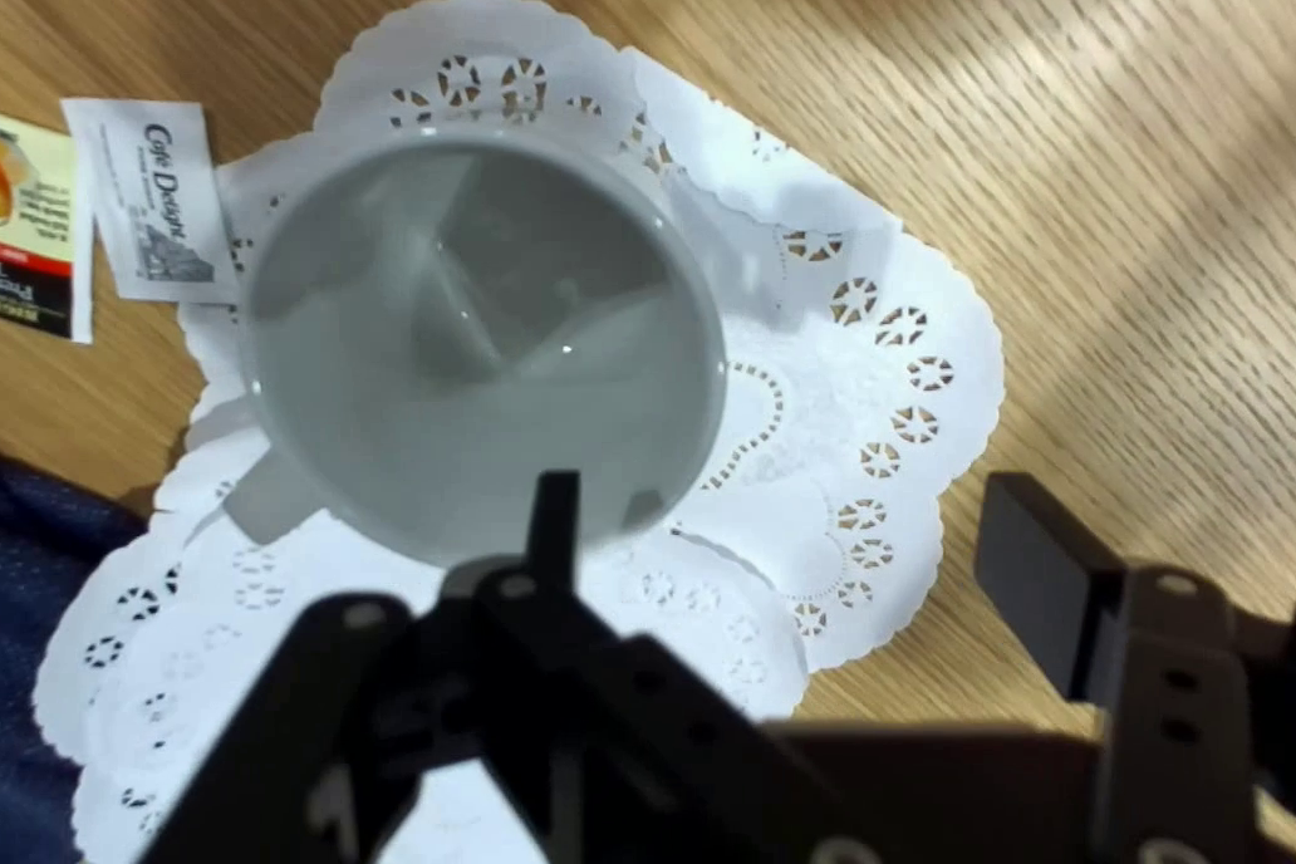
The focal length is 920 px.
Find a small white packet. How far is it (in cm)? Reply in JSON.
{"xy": [141, 137], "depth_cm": 25.0}
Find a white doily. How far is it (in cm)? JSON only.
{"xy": [860, 334], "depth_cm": 25.9}
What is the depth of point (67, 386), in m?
0.291
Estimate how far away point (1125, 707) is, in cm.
9.0
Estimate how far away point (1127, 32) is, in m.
0.217
